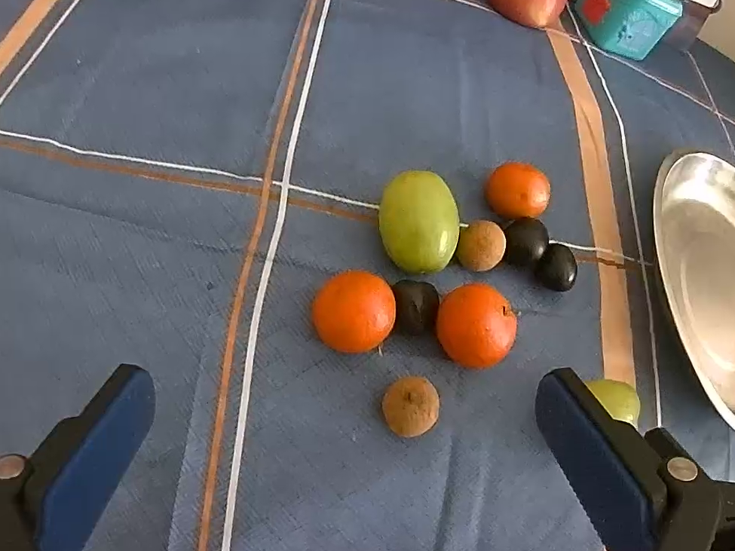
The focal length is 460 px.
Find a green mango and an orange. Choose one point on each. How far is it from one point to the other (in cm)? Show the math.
Green mango: pixel (420, 221), depth ≈ 21.2 cm
Orange: pixel (353, 313), depth ≈ 18.9 cm
Difference in the image plane ≈ 5.0 cm
Depth difference = 21.2 − 18.9 = 2.3 cm
Distance = √(difference in the image plane² + depth difference²) = √(5.0² + 2.3²) = 5.5 cm
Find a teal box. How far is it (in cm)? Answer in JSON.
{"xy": [626, 16], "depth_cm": 33.4}
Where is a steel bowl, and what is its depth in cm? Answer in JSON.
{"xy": [734, 279], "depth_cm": 27.7}
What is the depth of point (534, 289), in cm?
24.1
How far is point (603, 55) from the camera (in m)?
0.36
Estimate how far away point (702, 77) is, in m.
0.41
